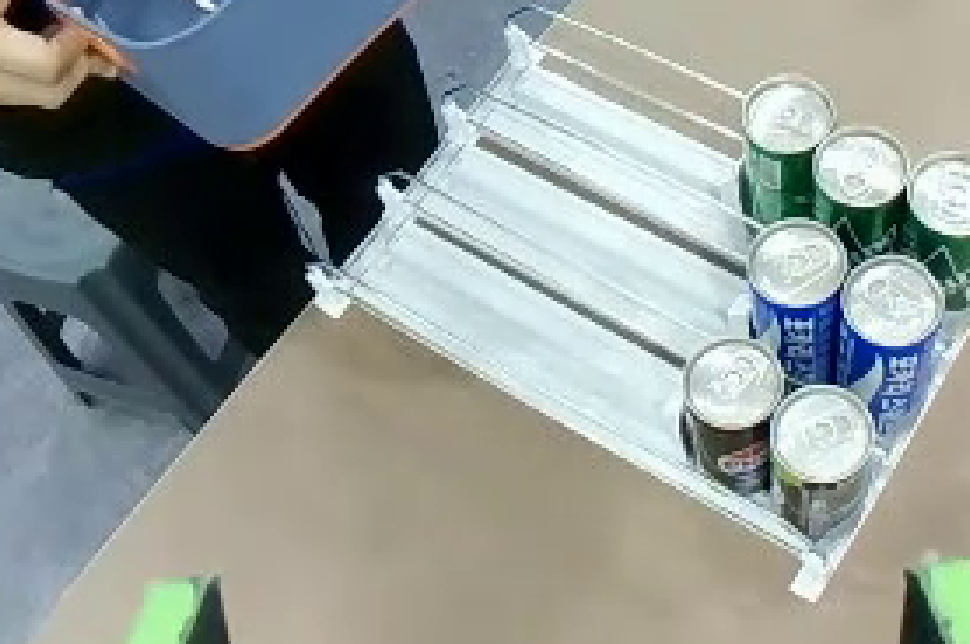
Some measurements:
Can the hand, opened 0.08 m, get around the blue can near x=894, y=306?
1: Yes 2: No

1: Yes

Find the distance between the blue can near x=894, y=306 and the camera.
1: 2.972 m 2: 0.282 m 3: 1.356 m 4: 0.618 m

4: 0.618 m

